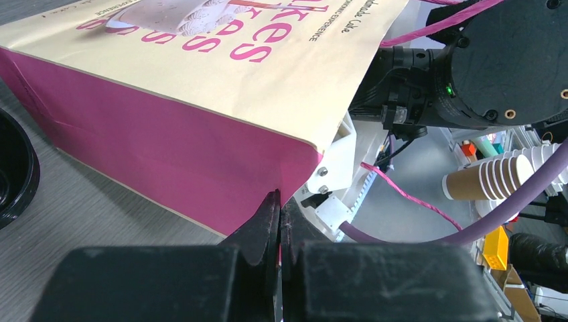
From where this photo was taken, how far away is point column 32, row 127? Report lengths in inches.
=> The depth is 11.1 in.
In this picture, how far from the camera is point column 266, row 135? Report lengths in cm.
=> The camera is 12.0 cm from point column 266, row 135.
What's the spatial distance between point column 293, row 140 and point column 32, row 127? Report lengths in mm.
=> Approximately 302 mm.
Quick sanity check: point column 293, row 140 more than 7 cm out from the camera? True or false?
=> True.
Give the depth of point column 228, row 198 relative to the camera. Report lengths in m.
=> Its depth is about 0.174 m.
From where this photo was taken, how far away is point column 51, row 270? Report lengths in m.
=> Estimated at 0.267 m.
